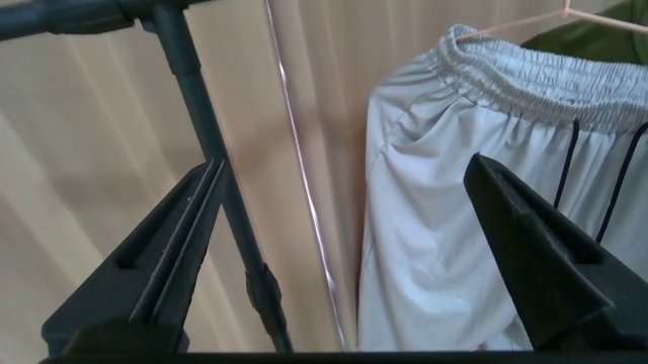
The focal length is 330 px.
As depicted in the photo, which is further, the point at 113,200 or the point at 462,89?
the point at 113,200

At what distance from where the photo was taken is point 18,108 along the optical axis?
40.7 cm

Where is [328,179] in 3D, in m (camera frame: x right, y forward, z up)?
(0.014, 0.586, 0.004)

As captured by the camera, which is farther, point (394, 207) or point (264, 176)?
point (264, 176)

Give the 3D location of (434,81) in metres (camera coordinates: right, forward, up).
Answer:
(0.111, 0.320, 0.098)

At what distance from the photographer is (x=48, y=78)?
0.40 metres

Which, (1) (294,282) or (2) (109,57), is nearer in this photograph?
(2) (109,57)

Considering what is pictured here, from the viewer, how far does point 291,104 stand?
0.50 metres

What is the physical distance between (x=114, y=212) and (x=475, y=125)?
51.0cm

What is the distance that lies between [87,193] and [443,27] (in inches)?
23.49

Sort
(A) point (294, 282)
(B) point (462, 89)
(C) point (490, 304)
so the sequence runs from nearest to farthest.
(B) point (462, 89) < (C) point (490, 304) < (A) point (294, 282)

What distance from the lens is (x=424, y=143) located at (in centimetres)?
34.1

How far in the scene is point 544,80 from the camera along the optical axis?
284 mm

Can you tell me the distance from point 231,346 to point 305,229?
345mm

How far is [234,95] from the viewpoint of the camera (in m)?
0.47

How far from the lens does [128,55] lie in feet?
1.35

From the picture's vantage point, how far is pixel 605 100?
0.27m

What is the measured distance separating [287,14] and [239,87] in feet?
0.38

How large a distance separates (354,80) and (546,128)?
28.7 cm

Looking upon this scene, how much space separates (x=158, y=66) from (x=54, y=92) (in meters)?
0.13

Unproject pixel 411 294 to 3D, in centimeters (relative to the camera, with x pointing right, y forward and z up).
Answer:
(12.3, 44.7, -15.4)

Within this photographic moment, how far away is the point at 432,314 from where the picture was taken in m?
0.45

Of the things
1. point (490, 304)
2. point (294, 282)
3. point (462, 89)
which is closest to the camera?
point (462, 89)
